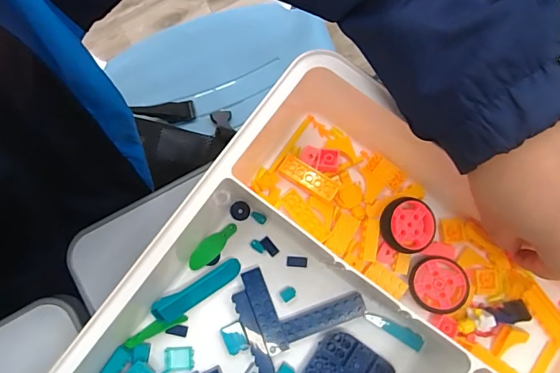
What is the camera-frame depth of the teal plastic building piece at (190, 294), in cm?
30.7
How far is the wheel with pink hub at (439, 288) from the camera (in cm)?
30.9
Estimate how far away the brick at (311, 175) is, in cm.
32.2
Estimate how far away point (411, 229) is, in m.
0.303
